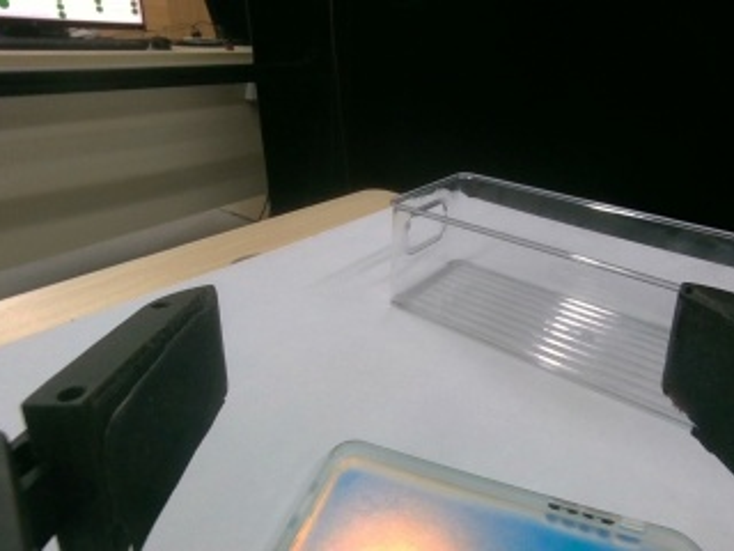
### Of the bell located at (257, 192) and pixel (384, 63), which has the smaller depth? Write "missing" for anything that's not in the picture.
missing

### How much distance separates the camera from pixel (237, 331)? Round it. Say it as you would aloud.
Thirty-one centimetres

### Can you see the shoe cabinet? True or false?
False

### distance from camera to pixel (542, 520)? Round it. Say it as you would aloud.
Nineteen centimetres

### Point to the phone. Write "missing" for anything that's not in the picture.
(459, 510)

